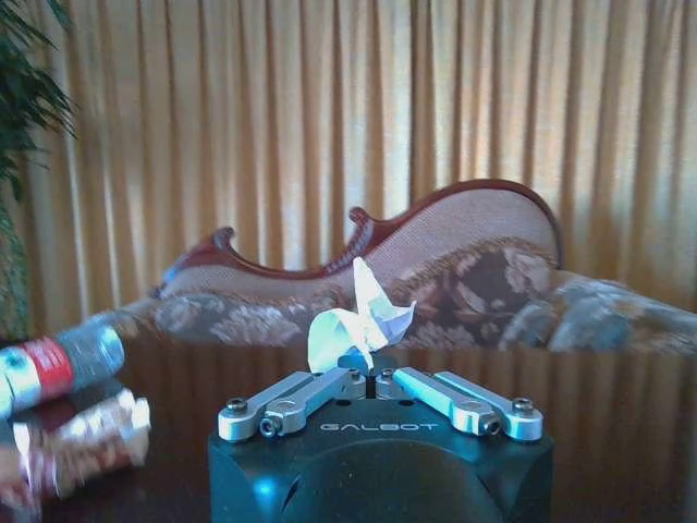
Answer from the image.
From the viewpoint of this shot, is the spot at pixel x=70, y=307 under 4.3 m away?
yes
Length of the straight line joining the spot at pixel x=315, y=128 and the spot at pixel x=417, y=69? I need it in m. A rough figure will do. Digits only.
0.6
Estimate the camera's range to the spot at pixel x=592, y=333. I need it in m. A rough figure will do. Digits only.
0.9
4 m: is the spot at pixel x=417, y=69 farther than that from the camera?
no
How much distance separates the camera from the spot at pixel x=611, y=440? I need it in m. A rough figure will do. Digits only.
0.4
